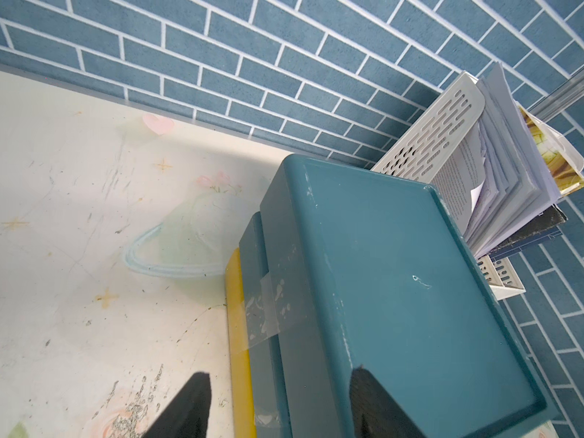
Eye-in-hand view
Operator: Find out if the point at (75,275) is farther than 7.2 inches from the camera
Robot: yes
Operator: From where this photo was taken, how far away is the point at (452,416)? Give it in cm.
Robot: 14.4 centimeters
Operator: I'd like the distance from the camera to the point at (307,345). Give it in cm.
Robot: 15.3 centimeters
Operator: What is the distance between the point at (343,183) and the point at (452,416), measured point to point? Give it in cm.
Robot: 16.1 centimeters
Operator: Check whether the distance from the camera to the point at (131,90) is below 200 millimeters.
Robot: no
